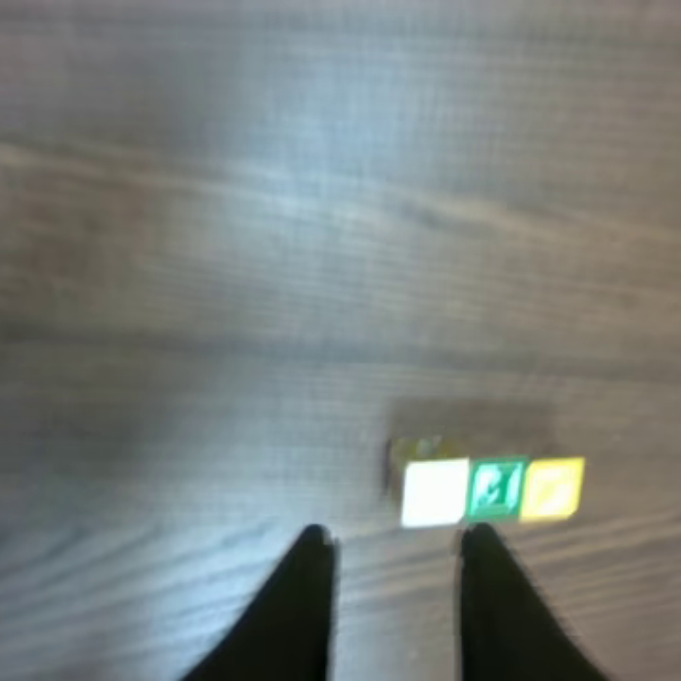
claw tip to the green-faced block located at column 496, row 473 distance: 7.8 inches.
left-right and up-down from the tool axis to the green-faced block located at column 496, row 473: Right: 2.0 inches; down: 4.3 inches.
